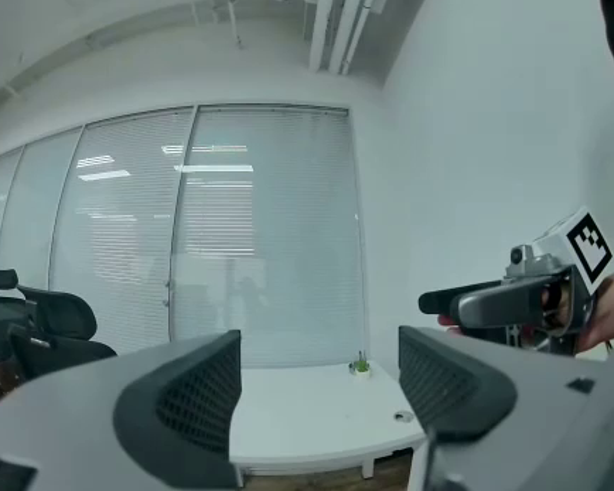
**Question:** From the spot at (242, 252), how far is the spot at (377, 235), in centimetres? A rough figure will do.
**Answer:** 74

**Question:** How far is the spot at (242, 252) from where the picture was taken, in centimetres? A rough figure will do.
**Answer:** 112

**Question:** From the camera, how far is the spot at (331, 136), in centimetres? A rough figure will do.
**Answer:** 126

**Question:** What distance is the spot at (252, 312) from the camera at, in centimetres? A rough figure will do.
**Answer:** 108

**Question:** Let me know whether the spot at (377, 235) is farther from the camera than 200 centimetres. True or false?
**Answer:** False

